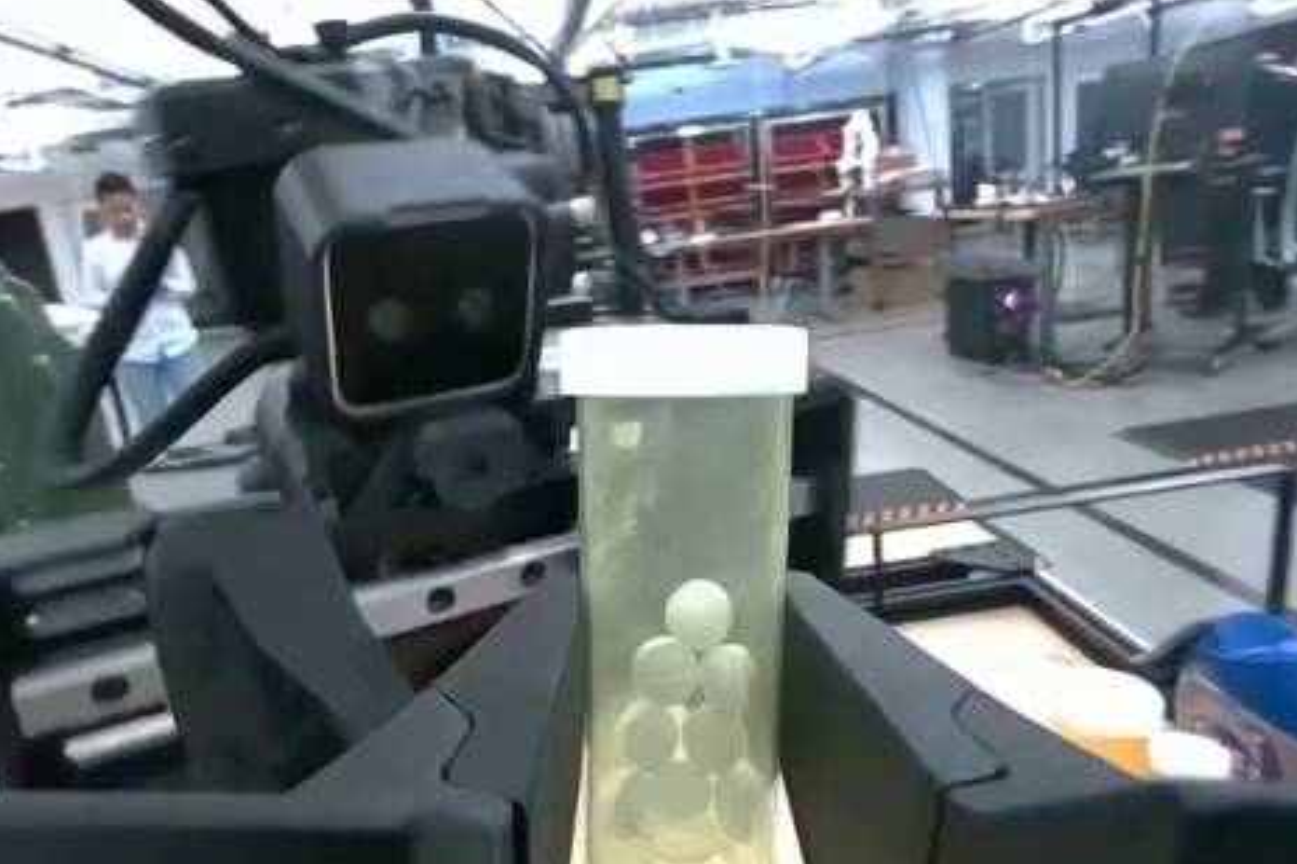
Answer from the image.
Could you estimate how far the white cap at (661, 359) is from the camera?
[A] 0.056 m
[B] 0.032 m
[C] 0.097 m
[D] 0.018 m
[C] 0.097 m

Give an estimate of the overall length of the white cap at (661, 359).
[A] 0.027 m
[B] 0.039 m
[A] 0.027 m

